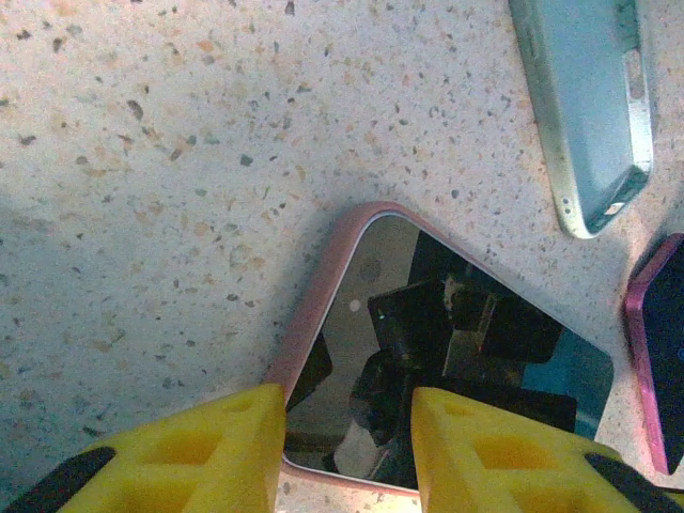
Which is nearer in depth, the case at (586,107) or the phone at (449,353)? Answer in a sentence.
Depth-wise, of the case at (586,107) and the phone at (449,353), the nearer is the phone.

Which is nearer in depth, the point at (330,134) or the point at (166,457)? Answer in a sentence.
Depth-wise, of the point at (330,134) and the point at (166,457), the nearer is the point at (166,457).

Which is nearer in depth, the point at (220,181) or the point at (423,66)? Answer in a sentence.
Depth-wise, of the point at (220,181) and the point at (423,66), the nearer is the point at (220,181).

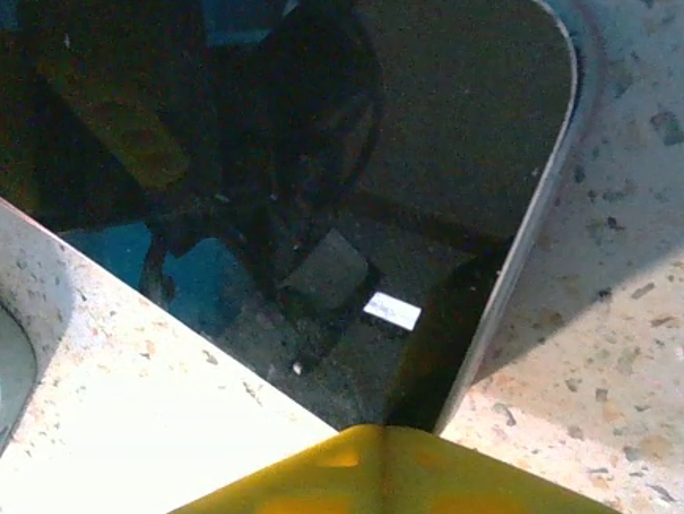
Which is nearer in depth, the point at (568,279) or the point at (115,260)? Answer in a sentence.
Depth-wise, of the point at (568,279) and the point at (115,260), the nearer is the point at (568,279).

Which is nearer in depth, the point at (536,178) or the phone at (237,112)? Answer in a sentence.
Depth-wise, of the point at (536,178) and the phone at (237,112), the nearer is the point at (536,178).

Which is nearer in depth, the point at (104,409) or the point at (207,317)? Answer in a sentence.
Depth-wise, of the point at (104,409) and the point at (207,317), the nearer is the point at (207,317).

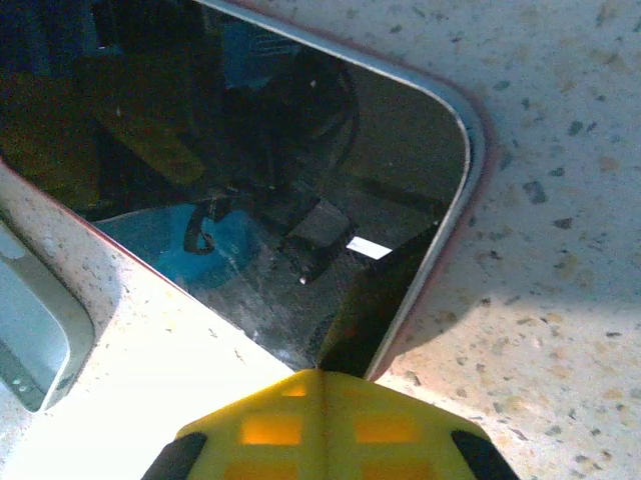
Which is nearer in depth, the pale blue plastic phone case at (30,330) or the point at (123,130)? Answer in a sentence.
Depth-wise, of the pale blue plastic phone case at (30,330) and the point at (123,130), the nearer is the point at (123,130).

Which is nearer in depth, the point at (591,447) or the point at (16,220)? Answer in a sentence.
Depth-wise, of the point at (591,447) and the point at (16,220), the nearer is the point at (591,447).

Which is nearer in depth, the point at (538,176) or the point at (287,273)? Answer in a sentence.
Depth-wise, of the point at (538,176) and the point at (287,273), the nearer is the point at (538,176).

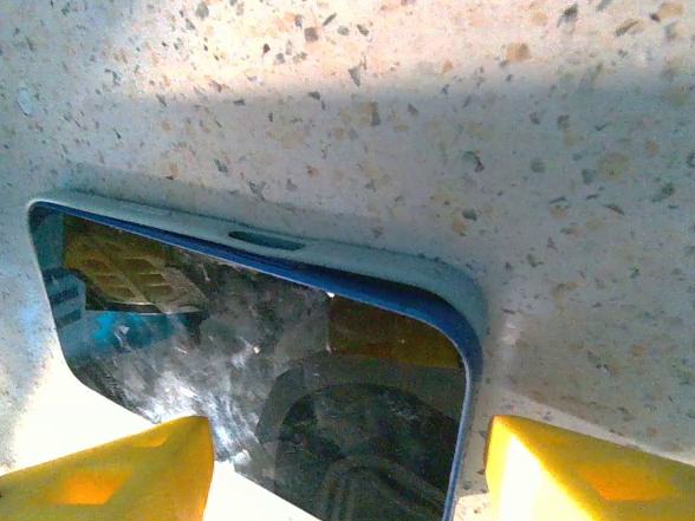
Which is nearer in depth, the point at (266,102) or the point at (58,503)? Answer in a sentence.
Depth-wise, of the point at (266,102) and the point at (58,503), the nearer is the point at (58,503).

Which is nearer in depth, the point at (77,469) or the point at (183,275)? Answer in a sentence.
Depth-wise, of the point at (77,469) and the point at (183,275), the nearer is the point at (77,469).

